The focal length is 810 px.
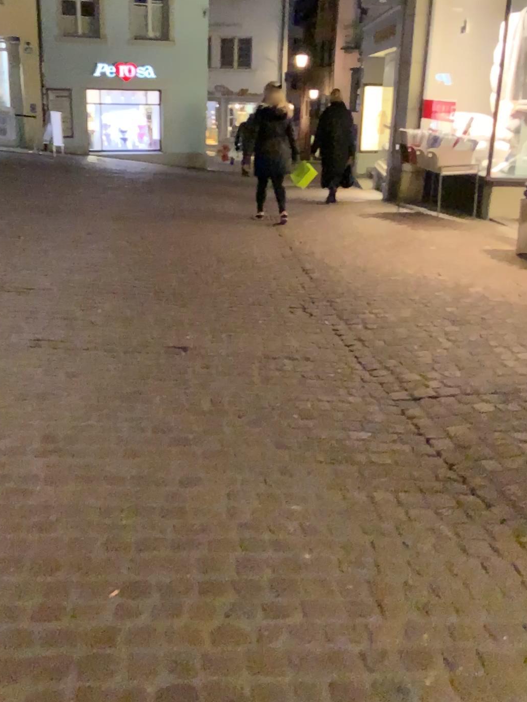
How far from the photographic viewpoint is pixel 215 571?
7.54ft

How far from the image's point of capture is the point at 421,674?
6.35 ft

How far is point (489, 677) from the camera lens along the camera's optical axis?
1.94 m

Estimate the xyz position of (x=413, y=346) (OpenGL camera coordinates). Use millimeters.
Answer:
(834, 25, -4518)

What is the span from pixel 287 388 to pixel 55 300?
179cm

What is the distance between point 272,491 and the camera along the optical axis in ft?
9.17

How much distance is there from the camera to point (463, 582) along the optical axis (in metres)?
2.34

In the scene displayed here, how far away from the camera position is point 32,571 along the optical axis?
221 cm

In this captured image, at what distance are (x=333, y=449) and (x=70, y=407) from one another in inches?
43.1

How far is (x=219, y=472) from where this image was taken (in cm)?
290

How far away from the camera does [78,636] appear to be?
197 cm

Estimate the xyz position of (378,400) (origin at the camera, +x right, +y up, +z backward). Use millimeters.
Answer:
(530, -225, -3722)

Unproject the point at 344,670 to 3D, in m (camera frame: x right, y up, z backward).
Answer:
(0.19, -0.76, -1.93)

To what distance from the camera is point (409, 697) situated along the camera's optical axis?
1861 millimetres

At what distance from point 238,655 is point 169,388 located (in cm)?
182
